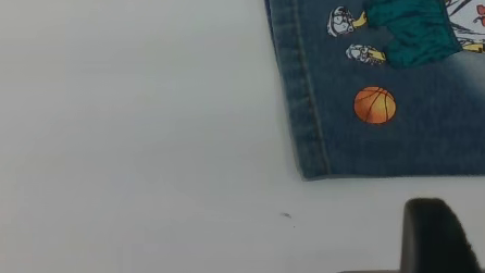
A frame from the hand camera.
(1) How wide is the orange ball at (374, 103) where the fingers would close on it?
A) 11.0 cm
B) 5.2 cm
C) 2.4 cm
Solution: C
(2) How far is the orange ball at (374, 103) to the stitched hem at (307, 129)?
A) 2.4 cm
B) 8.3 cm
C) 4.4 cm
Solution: C
